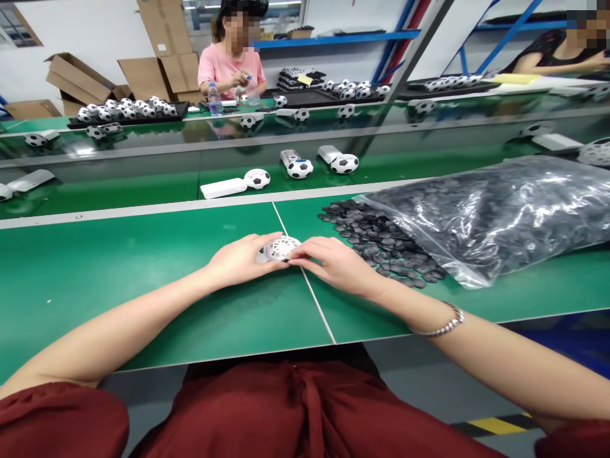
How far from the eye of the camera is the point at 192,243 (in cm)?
33.2

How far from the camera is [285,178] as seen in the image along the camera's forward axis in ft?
1.93

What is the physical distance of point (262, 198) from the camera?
45.6cm

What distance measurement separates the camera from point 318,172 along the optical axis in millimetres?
636

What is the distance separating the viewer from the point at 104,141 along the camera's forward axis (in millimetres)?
597

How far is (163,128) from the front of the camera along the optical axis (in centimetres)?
82.3

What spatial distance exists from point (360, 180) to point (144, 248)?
0.56 m

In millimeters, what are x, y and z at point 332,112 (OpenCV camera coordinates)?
(111, -666, 916)

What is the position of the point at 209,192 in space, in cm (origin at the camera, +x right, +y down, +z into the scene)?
(-21.7, -11.4, 42.1)

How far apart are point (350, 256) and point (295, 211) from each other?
21.4cm

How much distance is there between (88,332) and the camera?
14.4 cm

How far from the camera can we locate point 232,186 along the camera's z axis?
45.0 centimetres

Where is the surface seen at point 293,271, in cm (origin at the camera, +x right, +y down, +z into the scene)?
(-2.0, 9.2, 33.7)

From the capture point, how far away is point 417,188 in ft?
1.53
